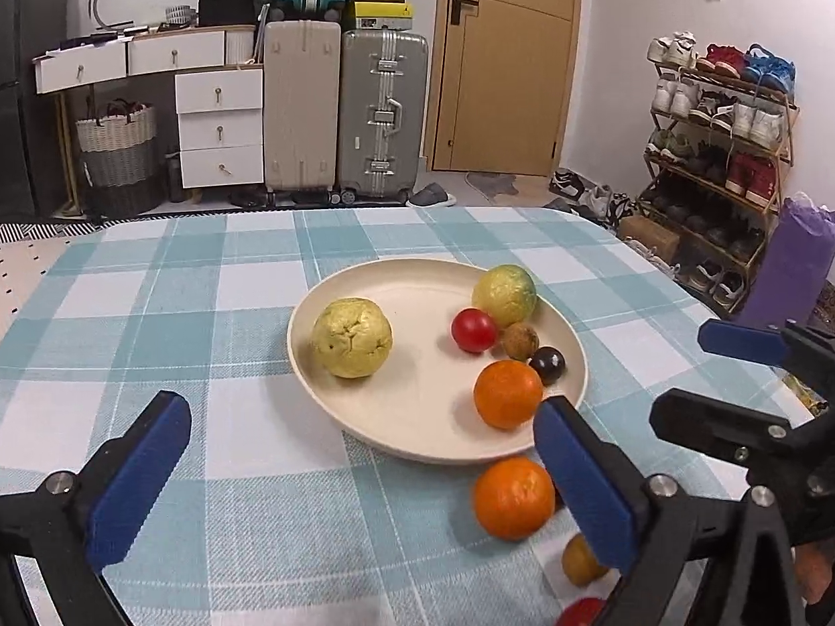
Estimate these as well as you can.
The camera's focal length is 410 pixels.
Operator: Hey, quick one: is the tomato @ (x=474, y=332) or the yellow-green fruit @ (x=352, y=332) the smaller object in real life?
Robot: tomato
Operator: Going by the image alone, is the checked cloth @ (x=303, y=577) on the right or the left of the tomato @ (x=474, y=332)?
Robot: left
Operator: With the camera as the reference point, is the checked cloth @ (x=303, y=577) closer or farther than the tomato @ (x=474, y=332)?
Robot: closer
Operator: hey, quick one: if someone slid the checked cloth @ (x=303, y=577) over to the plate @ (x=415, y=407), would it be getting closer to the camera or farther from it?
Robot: farther
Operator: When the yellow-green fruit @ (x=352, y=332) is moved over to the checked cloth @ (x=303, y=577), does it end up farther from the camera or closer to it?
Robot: closer
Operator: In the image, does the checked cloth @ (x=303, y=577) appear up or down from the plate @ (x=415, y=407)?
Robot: down
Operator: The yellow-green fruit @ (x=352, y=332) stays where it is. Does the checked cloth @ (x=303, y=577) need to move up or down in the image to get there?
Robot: up
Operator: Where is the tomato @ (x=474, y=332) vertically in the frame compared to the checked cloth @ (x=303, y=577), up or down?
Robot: up
